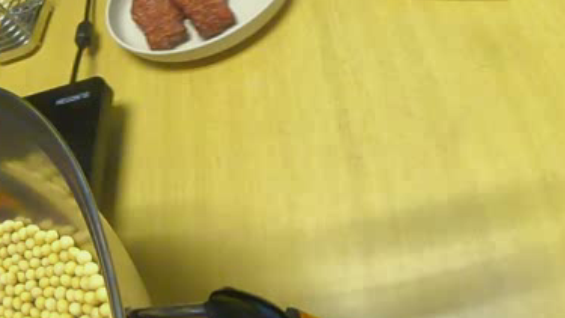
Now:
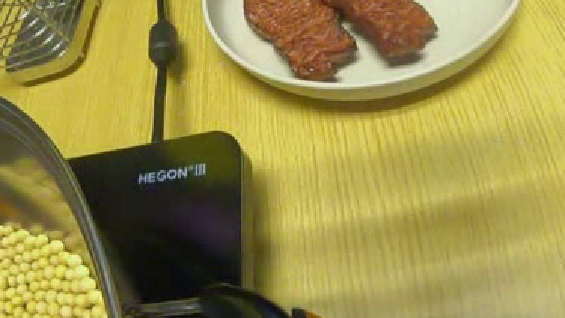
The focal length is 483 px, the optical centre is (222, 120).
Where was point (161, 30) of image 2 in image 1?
[84, 26]
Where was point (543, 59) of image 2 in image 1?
[298, 33]
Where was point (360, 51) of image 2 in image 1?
[190, 34]
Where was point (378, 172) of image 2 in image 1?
[185, 100]
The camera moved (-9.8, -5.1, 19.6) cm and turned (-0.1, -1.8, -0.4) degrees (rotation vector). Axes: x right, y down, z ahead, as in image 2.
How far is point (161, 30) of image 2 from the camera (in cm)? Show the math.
Same point in image 1: (84, 26)
Lens distortion: too large to triangulate
Estimated depth ≈ 32.0 cm
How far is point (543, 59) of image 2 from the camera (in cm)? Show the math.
Same point in image 1: (298, 33)
Lens distortion: too large to triangulate
Estimated depth ≈ 22.7 cm
